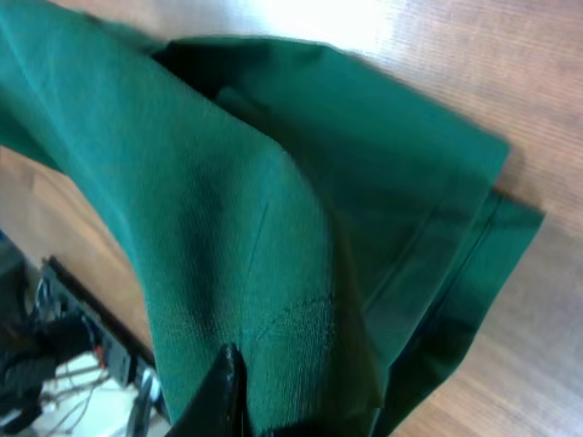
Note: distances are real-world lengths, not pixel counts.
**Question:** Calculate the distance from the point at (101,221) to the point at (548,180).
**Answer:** Around 47.5cm.

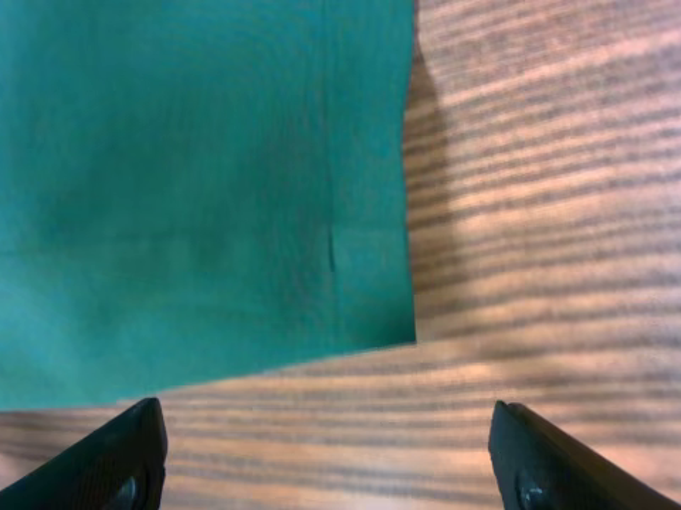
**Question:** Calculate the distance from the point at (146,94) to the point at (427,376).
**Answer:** Around 12.1cm.

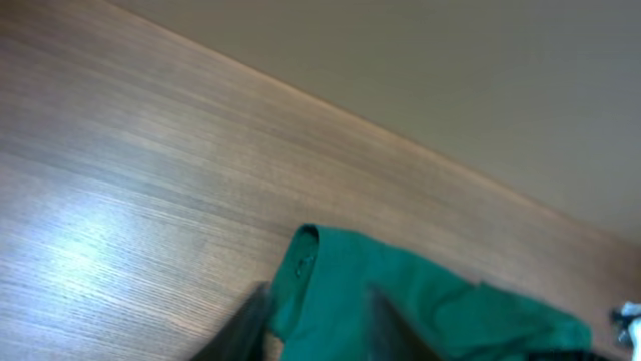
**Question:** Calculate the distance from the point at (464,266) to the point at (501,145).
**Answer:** Around 20.0cm.

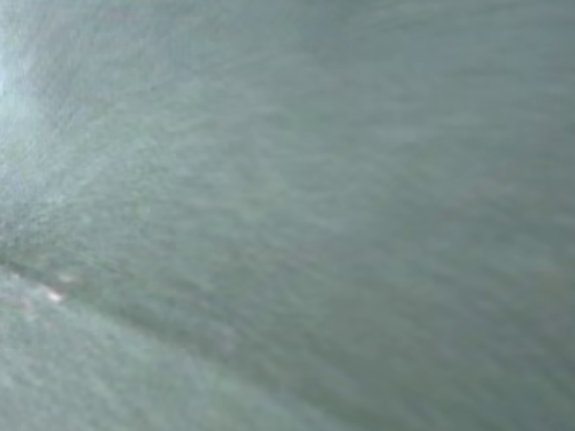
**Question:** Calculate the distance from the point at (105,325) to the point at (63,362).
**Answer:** Around 1.5cm.

